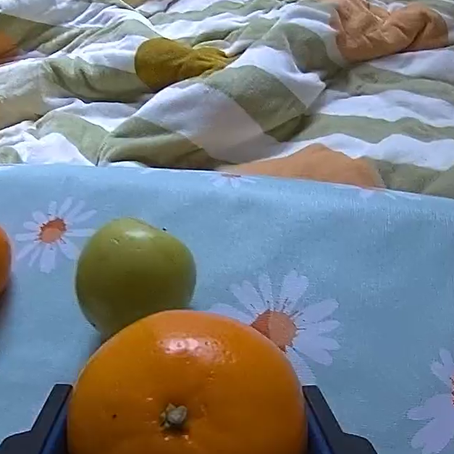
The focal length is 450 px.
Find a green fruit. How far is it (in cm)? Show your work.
Location: (135, 271)
Opposite edges: (76, 291), (188, 249)
Size in the image = √((188 − 76)² + (291 − 249)²) = 120 px
Real size ≈ 5.2 cm
Depth = focal length × real size / size in the image = 450 × 5.2 / 120 = 19.5 cm
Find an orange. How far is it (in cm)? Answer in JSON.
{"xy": [187, 418], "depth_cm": 8.6}
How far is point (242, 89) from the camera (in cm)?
48.5
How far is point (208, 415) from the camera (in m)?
0.086
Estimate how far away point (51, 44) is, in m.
0.773
